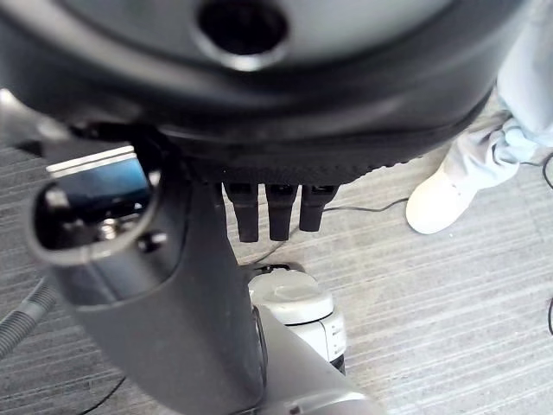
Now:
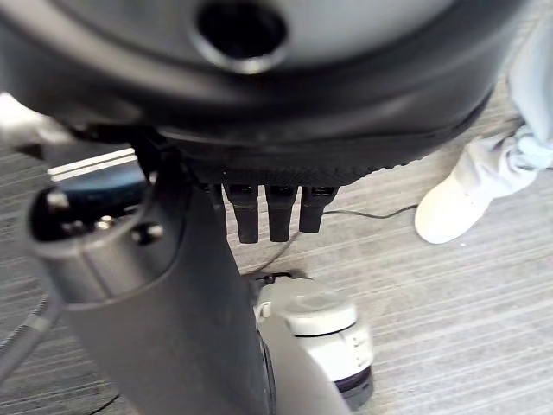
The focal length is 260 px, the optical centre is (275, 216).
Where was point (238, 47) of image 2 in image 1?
on the gripper
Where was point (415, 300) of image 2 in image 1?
[407, 288]
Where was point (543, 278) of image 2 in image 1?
[525, 267]
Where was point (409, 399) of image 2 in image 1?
[403, 386]
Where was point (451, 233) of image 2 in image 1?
[440, 224]
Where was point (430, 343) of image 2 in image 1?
[422, 330]
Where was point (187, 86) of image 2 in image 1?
moved
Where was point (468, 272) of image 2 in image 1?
[456, 261]
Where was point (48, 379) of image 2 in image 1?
[36, 375]
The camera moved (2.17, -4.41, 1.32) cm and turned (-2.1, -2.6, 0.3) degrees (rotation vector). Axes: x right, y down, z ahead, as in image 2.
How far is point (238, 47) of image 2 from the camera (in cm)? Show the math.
Same point in image 1: it moves with the camera, so can't triangulate
Depth by eye ≈ 5.0 cm
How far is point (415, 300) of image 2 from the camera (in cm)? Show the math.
Same point in image 1: (407, 288)
Lens distortion: small
Without the rotation = (407, 288) rotated by (2.1, 2.6, -0.3) degrees = (421, 279)
Disparity in y = 279 - 300 = -21 px
Pixels from centre = 279 - 216 = 63 px
Depth = (focal length · move down - pixels from centre · move ahead) / disparity = (260 · (-4.41) - 63 · 1.32) / (-21) = (-1146.6 - 83.16) / (-21) = -1229.76 / (-21) = 58.6 cm
